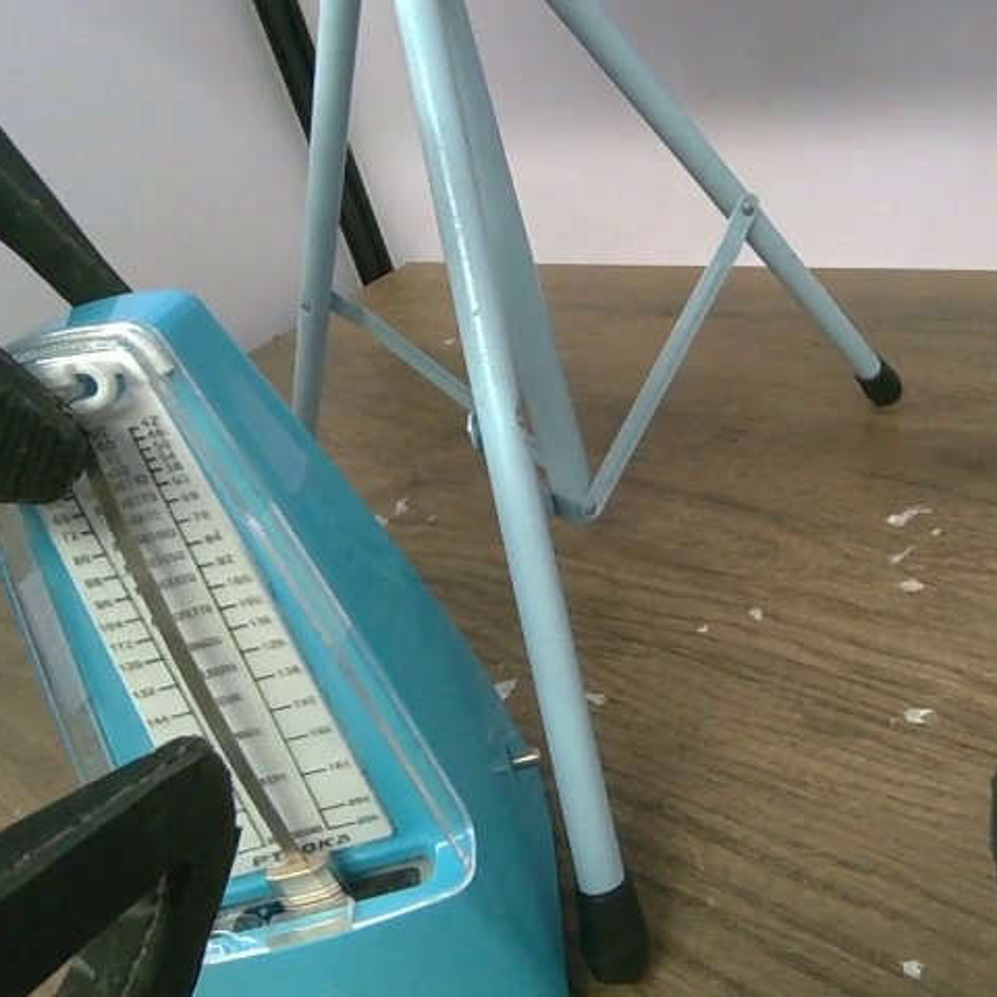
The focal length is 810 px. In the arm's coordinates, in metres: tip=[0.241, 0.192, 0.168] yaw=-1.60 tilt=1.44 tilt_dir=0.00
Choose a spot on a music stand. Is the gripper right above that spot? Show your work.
Music stand: at (501, 414)
Spot straight below the gripper: below the image
Error right in the image ≈ -0.034 m
Error up in the image ≈ 0.134 m
Image right, in the arm's axes = (cos(yaw), sin(yaw)) = (cos(-1.60), sin(-1.60)) = (-0.029, -1.000)
Image up, in the arm's axes = (-sin(yaw), cos(yaw)) = (1.000, -0.029)
Move = error right × image right + error up × image up = -0.034 × (-0.029, -1.000) + 0.134 × (1.000, -0.029) = (0.135, 0.030) m
Target = tip + move = (0.241, 0.192) + (0.135, 0.030) = (0.376, 0.222) m
Length of the move = √(0.135² + 0.030²) = 0.138 m
Lined up (within 0.02 m)? 0.138 ≥ 0.02, so no
